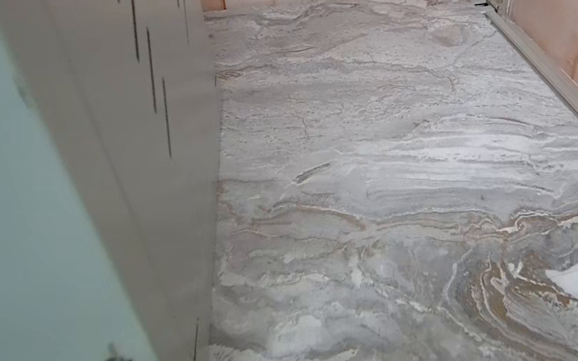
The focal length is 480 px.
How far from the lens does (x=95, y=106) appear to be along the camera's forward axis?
0.12 metres

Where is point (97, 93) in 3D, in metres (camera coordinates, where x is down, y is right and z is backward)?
(-0.021, -0.046, -0.126)

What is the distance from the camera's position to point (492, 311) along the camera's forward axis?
0.22m

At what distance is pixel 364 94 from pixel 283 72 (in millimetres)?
69

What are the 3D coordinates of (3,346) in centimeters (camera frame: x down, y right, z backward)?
(3.8, -7.1, -14.5)

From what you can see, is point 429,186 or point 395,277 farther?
point 429,186

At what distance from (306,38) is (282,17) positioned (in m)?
0.04

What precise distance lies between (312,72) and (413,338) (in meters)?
0.21

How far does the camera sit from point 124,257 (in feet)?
0.45

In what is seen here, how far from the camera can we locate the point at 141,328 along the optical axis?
14.7cm

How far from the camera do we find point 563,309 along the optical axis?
0.693 feet

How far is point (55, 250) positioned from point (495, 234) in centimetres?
19.9

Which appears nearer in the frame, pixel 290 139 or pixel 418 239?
pixel 418 239

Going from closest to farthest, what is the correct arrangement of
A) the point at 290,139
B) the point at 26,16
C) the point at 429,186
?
the point at 26,16 < the point at 429,186 < the point at 290,139

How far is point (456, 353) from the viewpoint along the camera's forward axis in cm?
20.7

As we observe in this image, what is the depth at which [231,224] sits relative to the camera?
0.889ft

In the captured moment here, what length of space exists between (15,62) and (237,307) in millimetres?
164

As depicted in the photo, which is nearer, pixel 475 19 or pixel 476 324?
pixel 476 324

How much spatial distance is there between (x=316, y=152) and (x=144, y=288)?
168 millimetres

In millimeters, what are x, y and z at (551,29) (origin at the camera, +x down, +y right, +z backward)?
(-134, 250, -413)

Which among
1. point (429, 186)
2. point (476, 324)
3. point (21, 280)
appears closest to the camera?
point (21, 280)

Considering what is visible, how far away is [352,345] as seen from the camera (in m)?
0.22

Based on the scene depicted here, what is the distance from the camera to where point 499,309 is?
0.22 metres
